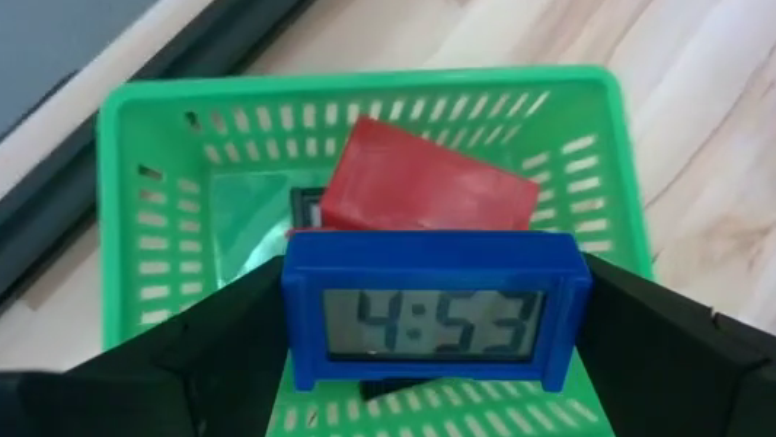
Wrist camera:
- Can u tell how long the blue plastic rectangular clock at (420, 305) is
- 6.0cm.
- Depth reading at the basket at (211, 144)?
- 15.9cm.
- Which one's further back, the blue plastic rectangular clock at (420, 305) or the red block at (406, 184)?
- The red block.
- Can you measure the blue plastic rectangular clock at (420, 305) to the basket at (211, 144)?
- 10.1cm.
